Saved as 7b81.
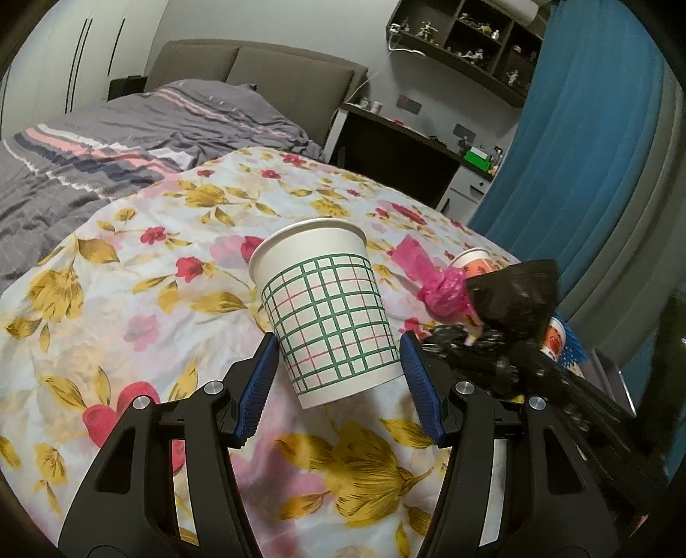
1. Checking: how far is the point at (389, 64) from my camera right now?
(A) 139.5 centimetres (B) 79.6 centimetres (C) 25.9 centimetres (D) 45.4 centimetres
A
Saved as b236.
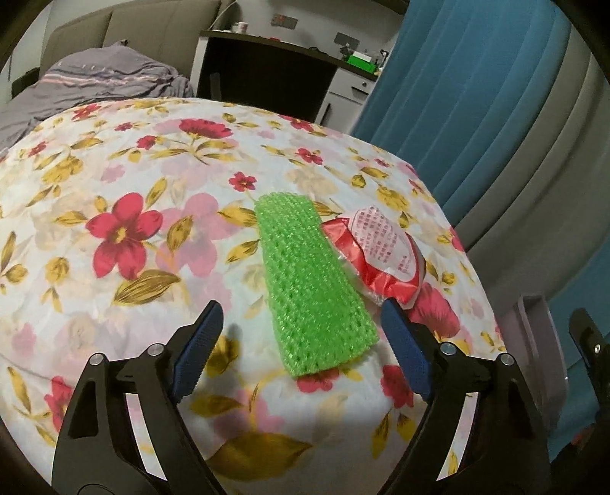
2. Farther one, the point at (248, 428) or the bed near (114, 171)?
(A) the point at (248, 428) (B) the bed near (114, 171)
B
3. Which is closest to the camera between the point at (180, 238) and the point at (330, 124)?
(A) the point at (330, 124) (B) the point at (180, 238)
B
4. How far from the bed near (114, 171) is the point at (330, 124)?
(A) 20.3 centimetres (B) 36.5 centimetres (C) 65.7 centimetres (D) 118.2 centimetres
D
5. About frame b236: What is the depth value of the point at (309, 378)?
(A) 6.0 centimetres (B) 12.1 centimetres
B
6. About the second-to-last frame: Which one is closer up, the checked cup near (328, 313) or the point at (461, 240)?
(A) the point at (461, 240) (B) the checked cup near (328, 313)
B
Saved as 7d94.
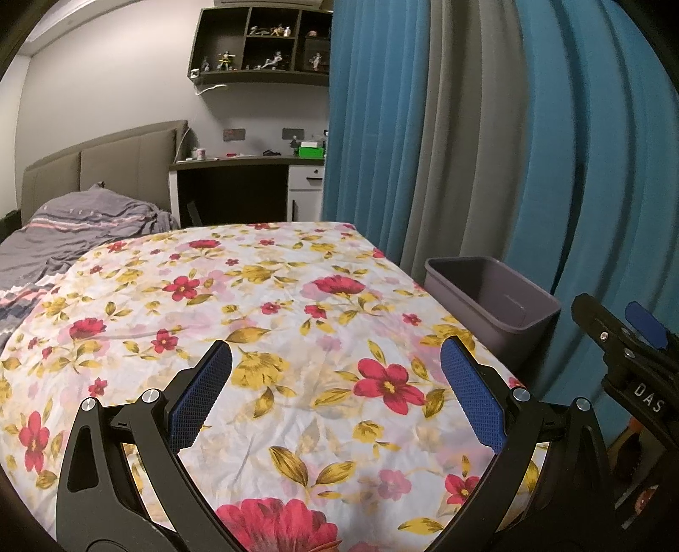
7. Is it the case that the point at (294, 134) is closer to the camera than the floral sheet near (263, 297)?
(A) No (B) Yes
A
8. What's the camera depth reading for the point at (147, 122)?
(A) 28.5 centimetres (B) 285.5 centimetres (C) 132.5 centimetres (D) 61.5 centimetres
C
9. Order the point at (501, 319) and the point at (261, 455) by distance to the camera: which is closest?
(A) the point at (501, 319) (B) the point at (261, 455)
B
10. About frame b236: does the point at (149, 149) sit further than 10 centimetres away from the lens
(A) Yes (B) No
A
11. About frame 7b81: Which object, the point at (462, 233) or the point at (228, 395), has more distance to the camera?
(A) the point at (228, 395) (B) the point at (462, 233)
B
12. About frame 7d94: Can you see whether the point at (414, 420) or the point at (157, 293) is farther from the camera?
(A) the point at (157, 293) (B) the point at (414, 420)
A
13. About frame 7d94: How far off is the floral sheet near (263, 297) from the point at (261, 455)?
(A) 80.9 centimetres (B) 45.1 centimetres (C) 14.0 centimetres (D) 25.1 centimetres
D
